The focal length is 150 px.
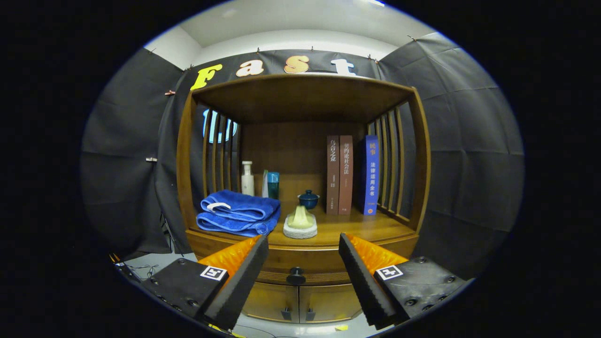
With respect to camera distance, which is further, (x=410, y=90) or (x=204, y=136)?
(x=204, y=136)

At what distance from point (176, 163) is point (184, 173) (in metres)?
0.033

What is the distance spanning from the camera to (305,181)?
2.035 feet

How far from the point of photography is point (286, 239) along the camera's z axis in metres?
0.294

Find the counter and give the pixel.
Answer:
(347, 230)

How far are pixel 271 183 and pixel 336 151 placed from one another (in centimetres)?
23.4

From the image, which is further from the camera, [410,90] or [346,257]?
[410,90]

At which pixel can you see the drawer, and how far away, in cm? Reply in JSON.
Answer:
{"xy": [300, 263], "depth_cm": 26.1}

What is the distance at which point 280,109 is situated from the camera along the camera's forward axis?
1.473 ft

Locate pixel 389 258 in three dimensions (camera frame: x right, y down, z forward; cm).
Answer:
(5.9, 6.6, 7.9)

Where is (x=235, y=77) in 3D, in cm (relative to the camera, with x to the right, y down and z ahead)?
(-54.6, -89.6, 88.6)

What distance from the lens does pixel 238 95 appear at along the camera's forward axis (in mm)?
318

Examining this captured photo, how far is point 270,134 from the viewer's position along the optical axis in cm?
61.1

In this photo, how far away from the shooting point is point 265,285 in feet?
0.846

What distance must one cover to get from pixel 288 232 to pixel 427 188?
1.045 feet

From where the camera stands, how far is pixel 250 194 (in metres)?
0.496

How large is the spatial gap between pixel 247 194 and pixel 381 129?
0.521m

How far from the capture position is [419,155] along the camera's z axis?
10.79 inches

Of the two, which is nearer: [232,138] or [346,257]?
[346,257]
